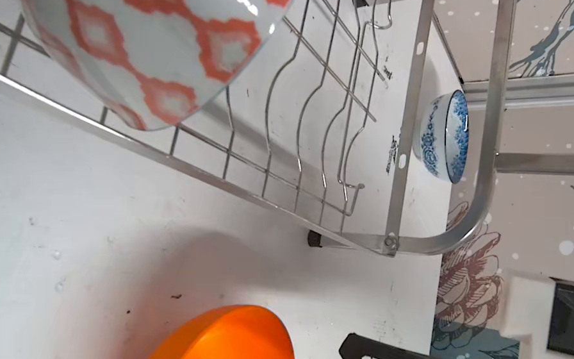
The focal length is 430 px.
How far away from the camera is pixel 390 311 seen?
551 millimetres

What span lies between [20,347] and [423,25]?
0.352 metres

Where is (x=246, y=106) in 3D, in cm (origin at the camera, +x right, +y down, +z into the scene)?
(-2.6, -4.7, 31.7)

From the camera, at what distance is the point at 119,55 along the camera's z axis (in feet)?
0.386

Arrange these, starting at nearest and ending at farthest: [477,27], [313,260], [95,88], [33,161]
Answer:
[95,88] → [33,161] → [313,260] → [477,27]

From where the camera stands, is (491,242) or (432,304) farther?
(491,242)

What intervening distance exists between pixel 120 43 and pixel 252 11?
0.109 feet

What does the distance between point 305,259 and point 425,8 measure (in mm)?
232

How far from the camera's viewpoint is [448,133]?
0.587m

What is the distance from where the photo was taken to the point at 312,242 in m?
0.386

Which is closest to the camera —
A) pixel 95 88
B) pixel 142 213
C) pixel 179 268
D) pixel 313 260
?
pixel 95 88

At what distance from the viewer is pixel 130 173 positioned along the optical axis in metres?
0.246

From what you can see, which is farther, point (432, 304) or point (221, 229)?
point (432, 304)

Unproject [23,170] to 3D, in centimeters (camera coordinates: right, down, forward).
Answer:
(-11.3, -0.2, 20.5)

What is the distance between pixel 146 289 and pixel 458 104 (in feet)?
1.610

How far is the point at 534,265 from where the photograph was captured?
0.708m

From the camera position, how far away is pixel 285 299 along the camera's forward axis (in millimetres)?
361

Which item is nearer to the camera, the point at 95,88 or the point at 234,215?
the point at 95,88

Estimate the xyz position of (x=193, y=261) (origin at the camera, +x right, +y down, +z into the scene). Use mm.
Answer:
(-58, 50, 282)

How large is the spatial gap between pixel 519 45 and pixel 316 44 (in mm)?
507

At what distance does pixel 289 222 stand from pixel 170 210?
120 millimetres

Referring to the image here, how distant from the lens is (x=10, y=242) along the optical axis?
20.0cm

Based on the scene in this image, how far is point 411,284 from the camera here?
619mm
